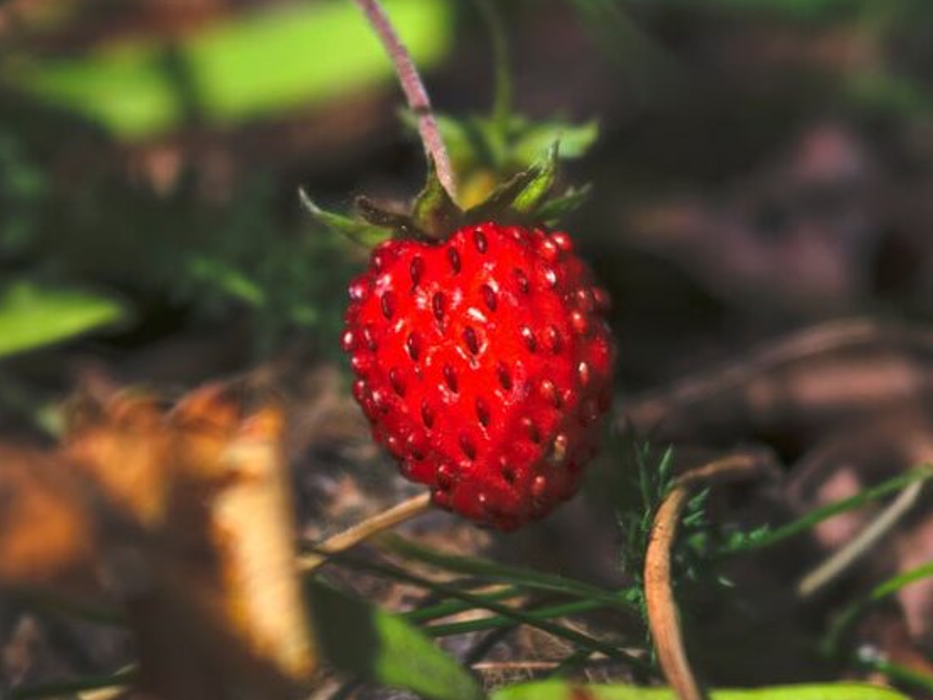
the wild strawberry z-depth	4 inches
